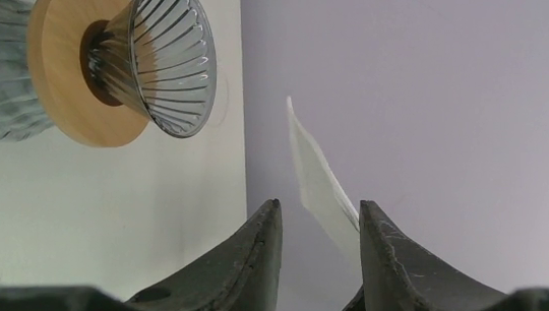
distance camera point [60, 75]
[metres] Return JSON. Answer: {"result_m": 0.286}
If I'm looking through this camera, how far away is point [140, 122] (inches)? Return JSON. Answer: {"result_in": 14.2}
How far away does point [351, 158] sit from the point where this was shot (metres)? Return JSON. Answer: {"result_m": 0.864}
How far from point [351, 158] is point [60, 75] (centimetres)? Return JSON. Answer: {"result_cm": 64.7}
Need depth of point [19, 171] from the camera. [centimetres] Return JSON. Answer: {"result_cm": 38.6}
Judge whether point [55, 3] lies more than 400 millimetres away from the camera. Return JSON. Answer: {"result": false}
